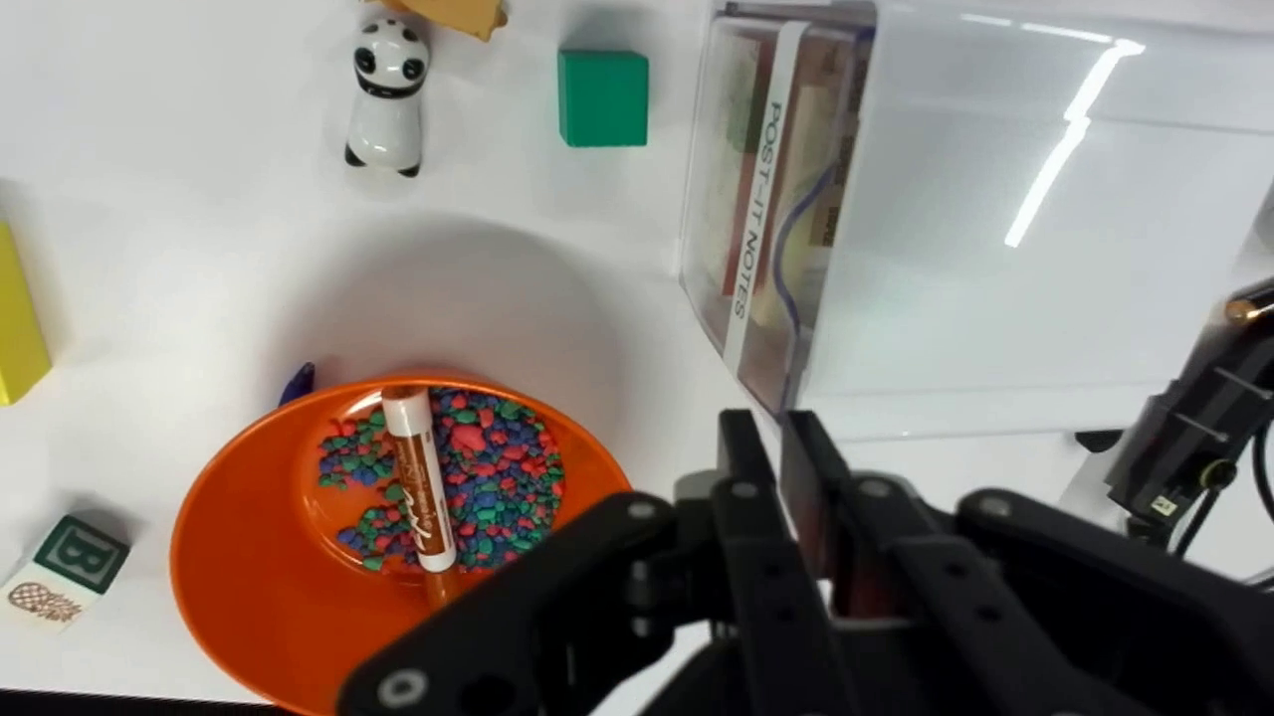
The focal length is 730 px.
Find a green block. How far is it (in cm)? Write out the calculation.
Position in the image: (603, 99)
Opposite edges: (603, 50), (603, 147)
Size in the image = 147 − 50 = 97 px
Real size ≈ 3.3 cm
Distance = focal length × real size ÷ size in the image = 730 × 3.3 ÷ 97 = 24.8 cm
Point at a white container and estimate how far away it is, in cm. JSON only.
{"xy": [1025, 230], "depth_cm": 19.3}
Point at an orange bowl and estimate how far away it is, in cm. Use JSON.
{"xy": [248, 557], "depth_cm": 30.7}
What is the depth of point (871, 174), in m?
0.176
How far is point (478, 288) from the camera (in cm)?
31.5
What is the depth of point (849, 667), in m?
0.086
